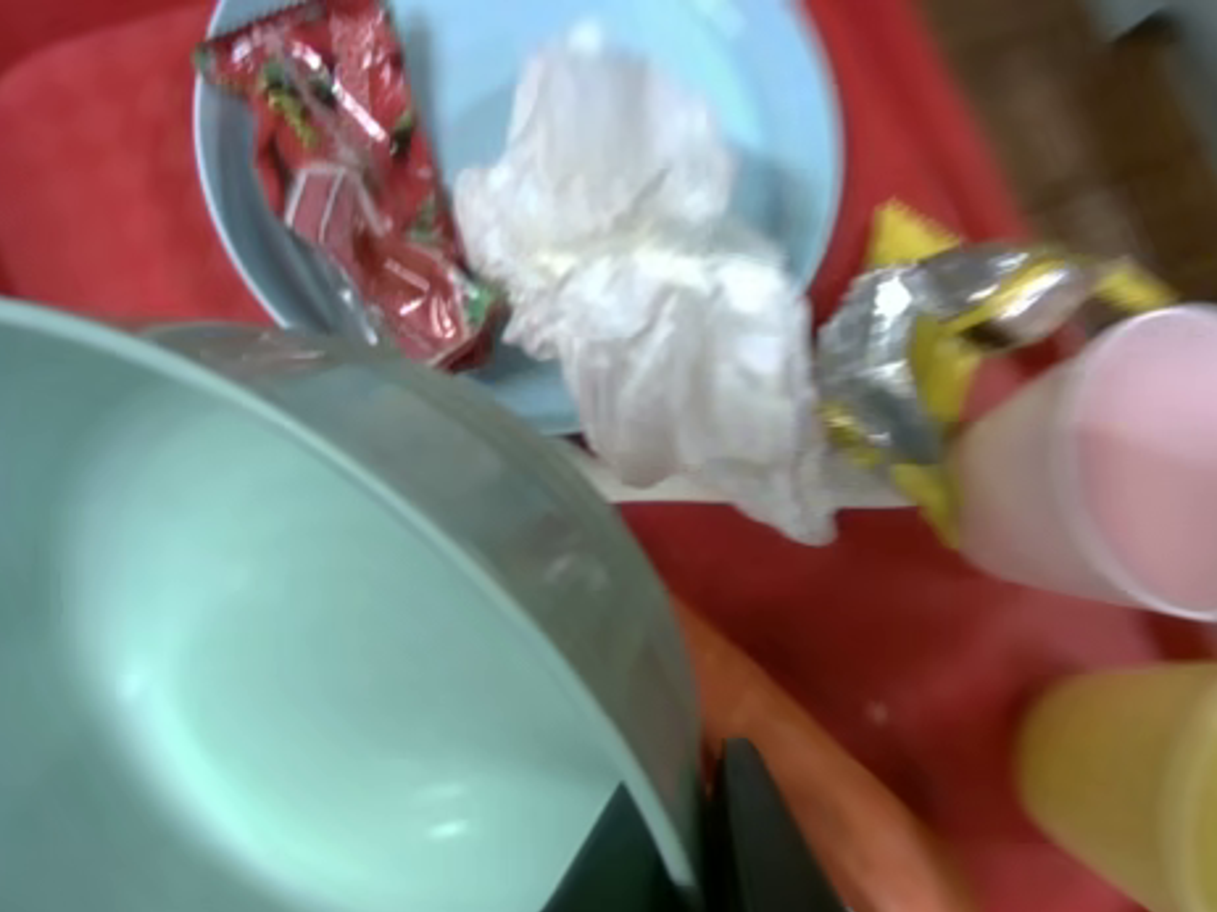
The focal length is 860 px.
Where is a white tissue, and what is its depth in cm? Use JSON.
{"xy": [657, 293], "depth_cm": 21.4}
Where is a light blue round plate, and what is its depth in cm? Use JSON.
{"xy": [738, 48], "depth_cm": 27.9}
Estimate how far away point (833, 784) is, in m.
0.233
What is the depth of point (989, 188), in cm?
28.5
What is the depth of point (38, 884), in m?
0.114
